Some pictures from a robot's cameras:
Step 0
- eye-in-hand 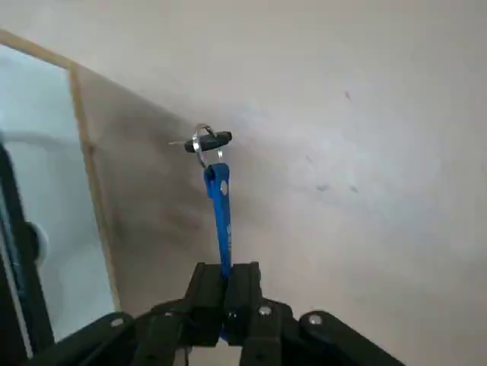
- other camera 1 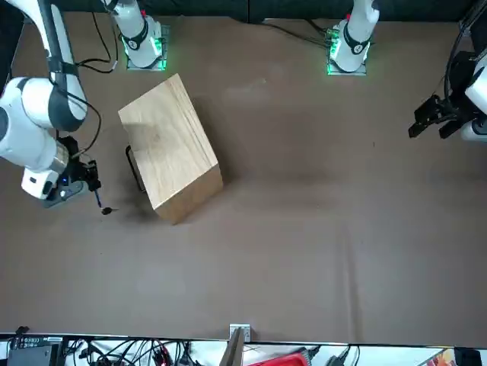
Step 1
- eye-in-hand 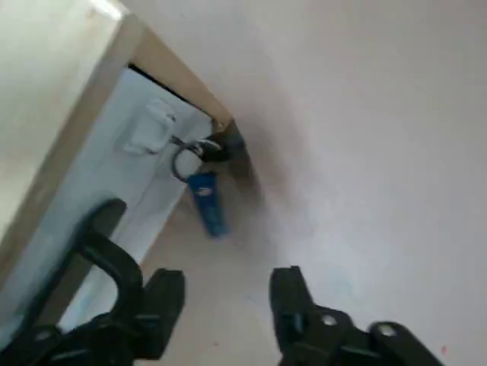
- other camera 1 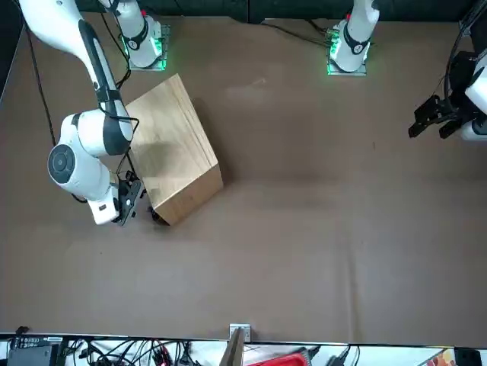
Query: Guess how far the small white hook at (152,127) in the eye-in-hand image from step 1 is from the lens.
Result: 118mm
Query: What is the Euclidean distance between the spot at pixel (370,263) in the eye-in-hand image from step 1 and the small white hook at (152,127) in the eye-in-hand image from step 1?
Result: 246mm
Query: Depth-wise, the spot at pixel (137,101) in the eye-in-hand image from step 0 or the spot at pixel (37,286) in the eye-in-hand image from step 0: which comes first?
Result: The spot at pixel (37,286) in the eye-in-hand image from step 0
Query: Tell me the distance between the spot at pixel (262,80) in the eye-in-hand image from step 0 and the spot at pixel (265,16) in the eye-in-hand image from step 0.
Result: 65mm
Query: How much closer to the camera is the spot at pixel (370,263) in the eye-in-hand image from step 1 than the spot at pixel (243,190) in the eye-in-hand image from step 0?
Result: 55mm
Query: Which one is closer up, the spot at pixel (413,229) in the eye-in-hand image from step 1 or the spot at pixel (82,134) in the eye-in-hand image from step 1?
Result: The spot at pixel (82,134) in the eye-in-hand image from step 1
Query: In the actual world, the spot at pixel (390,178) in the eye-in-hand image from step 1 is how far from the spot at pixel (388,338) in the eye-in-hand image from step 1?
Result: 212mm
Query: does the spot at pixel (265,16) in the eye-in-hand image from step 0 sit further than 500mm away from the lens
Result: No
